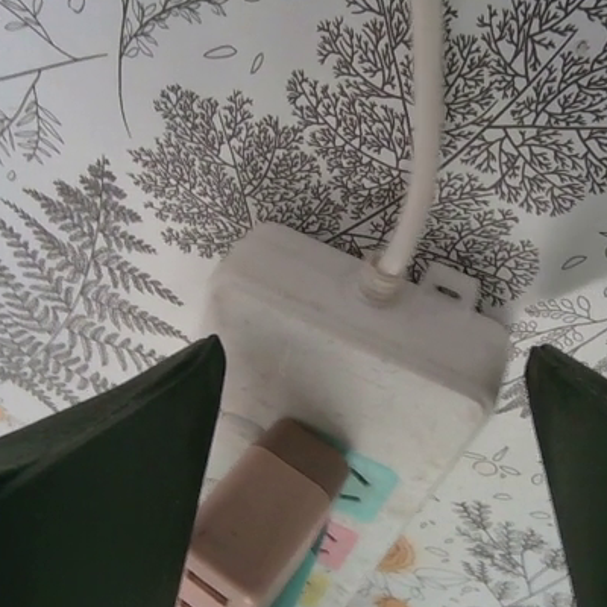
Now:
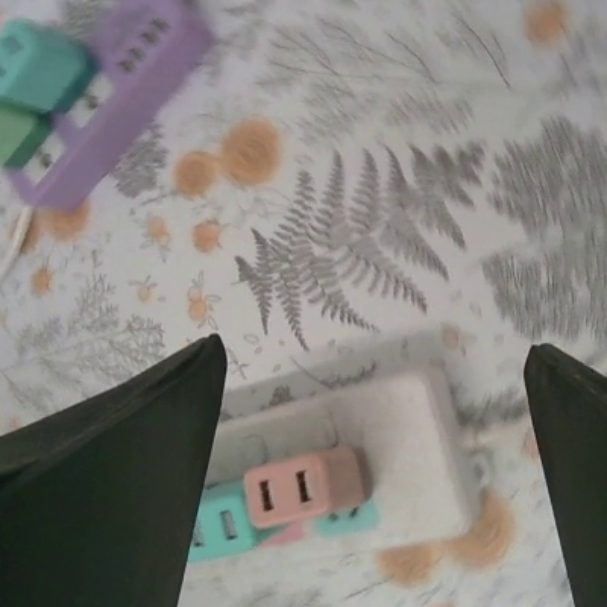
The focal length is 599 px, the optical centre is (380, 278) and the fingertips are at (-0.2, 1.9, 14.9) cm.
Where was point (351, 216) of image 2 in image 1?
[40, 295]
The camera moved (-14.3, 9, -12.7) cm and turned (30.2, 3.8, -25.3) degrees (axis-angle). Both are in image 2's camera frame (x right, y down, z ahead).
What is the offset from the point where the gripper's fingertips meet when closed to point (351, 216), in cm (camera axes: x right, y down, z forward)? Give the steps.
Match in image 1: (40, 295)
Lens distortion: small
With the camera's turn undone = (40, 295) rotated by (-30.2, -3.8, 25.3) degrees = (-95, 451)
Parallax in x = -95 − 351 = -446 px
Pixels from centre = -95 − 380 = -475 px
Depth = (focal length × move right − pixels from centre × move ahead) / parallax = (599 × (-14.3) − (-475) × (-12.7)) / (-446) = (-8565.7 − 6032.5) / (-446) = -14598.2 / (-446) = 32.7 cm
Right of the camera = (x − centre x) × depth / focal length = (351 − 380) × 32.7 / 599 = -1.6 cm
Down from the camera = (y − centre y) × depth / focal length = (216 − 278) × 32.7 / 599 = -3.4 cm
From the fingertips = (right, down, depth) − fingertips = (-1.6, -3.4, 32.7) − (-0.2, 1.9, 14.9) = (-1.4, -5.3, 17.8) cm
Between the fingers? no
